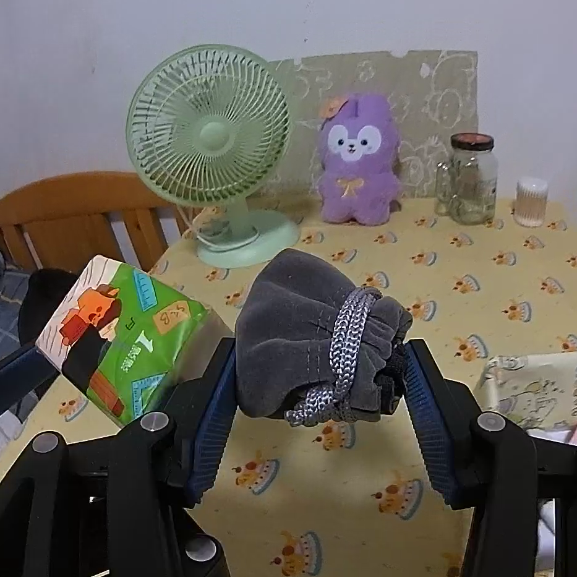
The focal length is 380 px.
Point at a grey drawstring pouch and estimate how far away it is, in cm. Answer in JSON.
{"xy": [320, 344], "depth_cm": 10.2}
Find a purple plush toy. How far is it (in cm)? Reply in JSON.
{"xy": [357, 140], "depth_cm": 60.0}
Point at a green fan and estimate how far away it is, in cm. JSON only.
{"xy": [206, 123], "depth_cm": 42.2}
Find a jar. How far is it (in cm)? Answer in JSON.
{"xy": [464, 179], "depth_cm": 56.5}
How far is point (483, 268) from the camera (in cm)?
48.6
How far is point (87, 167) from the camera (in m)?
0.80
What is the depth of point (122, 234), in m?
0.87
